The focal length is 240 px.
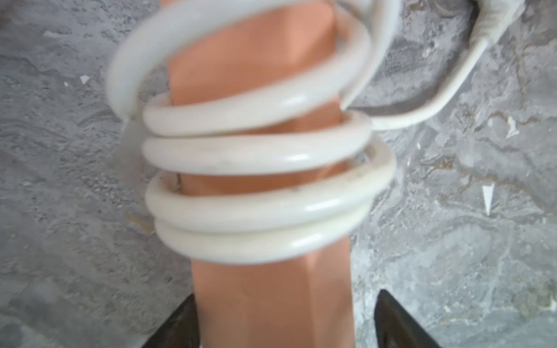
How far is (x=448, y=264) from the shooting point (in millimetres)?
143

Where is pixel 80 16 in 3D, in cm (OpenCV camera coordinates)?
(-8.7, -6.5, 10.6)

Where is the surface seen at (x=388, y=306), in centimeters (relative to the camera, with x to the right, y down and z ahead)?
(3.8, 4.3, 8.1)

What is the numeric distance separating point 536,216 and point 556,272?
4.1cm

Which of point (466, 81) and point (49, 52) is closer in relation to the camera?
point (49, 52)

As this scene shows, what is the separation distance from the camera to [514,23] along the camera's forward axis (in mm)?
151

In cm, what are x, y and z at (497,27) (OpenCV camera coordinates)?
(13.5, -8.5, 13.8)

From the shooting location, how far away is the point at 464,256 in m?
0.145

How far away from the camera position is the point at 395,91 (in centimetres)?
13.5

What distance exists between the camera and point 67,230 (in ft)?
0.349

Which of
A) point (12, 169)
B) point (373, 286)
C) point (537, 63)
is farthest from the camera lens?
point (537, 63)

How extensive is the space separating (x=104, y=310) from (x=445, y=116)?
0.203m

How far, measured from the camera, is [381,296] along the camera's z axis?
0.086 metres

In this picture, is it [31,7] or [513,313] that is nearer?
[31,7]

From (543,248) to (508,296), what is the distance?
4.2 centimetres

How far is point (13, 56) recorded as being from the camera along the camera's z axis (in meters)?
0.102

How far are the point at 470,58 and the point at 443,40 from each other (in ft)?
0.068

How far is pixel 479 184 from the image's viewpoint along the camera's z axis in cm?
14.7

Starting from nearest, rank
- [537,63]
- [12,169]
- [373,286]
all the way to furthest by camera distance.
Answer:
1. [12,169]
2. [373,286]
3. [537,63]

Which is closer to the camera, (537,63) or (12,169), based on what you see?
(12,169)

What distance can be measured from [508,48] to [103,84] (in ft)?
0.785

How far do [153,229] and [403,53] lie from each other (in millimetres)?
161

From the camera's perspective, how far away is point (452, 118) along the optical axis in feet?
0.467
